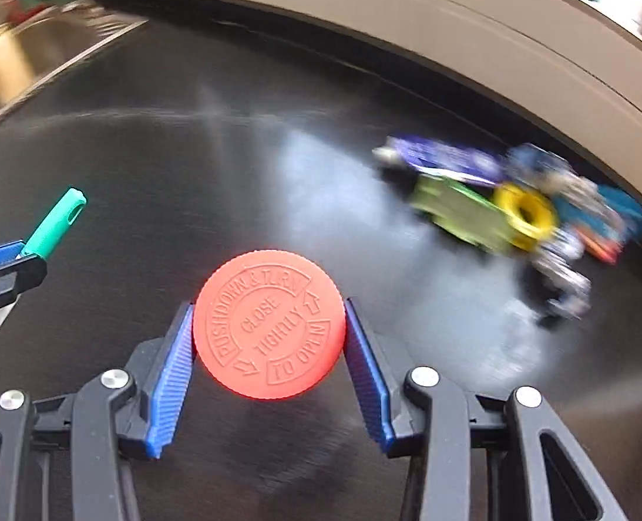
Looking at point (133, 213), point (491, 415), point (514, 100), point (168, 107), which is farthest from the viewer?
point (168, 107)

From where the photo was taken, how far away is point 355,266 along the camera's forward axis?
0.836ft

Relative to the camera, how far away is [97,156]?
0.296 meters

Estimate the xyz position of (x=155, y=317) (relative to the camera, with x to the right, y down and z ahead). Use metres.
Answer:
(-0.112, 0.042, 0.228)

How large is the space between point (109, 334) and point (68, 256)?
0.278 feet

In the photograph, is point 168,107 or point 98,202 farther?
point 168,107

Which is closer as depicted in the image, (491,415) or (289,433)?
(491,415)

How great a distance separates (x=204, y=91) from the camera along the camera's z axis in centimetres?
34.6

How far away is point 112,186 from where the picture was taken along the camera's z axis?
27.9 centimetres

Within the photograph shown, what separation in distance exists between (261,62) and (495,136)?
0.281 meters

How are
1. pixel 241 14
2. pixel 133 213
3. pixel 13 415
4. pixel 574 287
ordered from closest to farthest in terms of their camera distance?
pixel 13 415 → pixel 574 287 → pixel 133 213 → pixel 241 14

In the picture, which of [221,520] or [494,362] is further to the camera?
[494,362]

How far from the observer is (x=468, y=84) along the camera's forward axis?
0.312 metres

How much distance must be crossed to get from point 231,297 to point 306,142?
231 millimetres

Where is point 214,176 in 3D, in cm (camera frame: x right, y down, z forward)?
(-8.9, -7.0, 28.8)

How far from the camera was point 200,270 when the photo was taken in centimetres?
24.7

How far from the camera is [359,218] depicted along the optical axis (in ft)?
0.902

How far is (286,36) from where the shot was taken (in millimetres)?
399

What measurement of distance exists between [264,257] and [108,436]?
0.249 ft

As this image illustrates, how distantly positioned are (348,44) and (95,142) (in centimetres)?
30.2

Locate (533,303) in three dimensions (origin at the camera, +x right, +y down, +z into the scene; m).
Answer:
(0.167, 0.037, 0.246)

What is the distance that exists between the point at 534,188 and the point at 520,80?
111 mm

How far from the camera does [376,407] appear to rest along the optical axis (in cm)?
8.0
